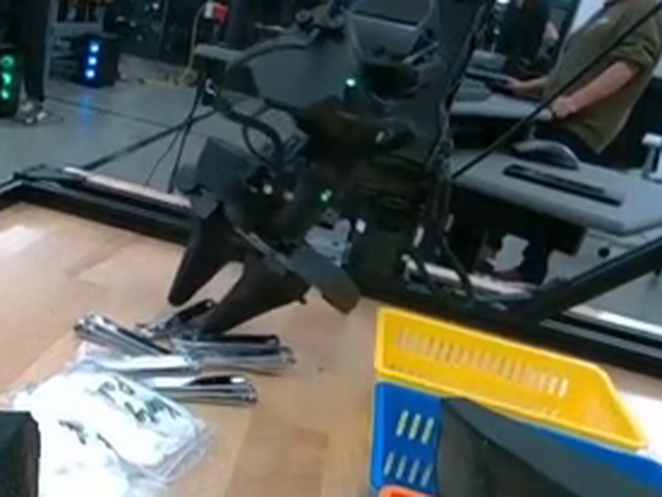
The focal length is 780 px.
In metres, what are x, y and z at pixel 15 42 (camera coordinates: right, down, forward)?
(-1.444, -0.958, 3.407)

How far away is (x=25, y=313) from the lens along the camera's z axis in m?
0.548

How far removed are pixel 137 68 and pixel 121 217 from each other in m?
3.723

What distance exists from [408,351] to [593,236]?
0.582 metres

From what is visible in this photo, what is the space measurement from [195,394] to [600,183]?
0.961 meters

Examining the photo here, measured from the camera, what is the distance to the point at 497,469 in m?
0.094

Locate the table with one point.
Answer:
(608, 195)

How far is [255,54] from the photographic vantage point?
0.524m

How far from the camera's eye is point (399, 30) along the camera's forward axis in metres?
0.584

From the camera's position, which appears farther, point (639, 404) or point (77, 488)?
point (639, 404)

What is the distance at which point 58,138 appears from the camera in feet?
11.986

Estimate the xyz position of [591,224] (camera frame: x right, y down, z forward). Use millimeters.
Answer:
(309, -27, 1043)

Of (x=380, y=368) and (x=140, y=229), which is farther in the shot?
(x=140, y=229)

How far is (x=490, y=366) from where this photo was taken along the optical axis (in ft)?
1.916

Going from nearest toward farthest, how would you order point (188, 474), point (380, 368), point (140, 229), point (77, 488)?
point (77, 488) < point (188, 474) < point (380, 368) < point (140, 229)

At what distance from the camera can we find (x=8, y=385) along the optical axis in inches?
17.54

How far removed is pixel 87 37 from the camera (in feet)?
13.215

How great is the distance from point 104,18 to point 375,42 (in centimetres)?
391.8
